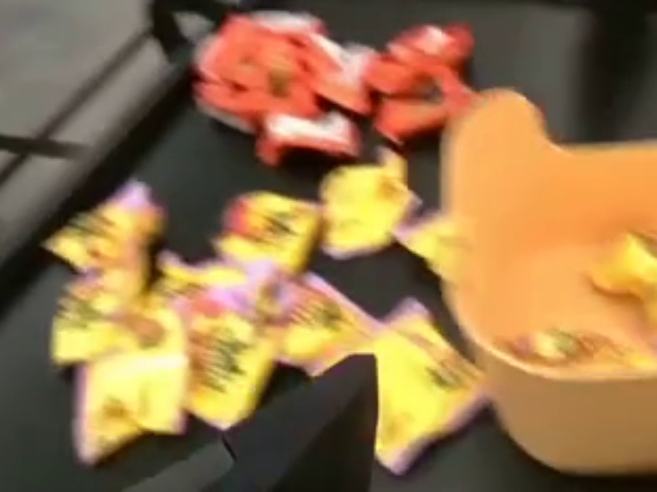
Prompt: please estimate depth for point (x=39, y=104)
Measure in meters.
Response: about 2.435 m

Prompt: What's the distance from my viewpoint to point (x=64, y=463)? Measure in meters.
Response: about 0.410 m

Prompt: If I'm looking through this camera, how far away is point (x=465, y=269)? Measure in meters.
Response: about 0.305 m

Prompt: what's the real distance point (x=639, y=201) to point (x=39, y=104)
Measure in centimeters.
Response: about 235.8 cm

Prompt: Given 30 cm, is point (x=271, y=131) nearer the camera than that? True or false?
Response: false

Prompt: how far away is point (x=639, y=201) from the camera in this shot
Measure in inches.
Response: about 15.3 in

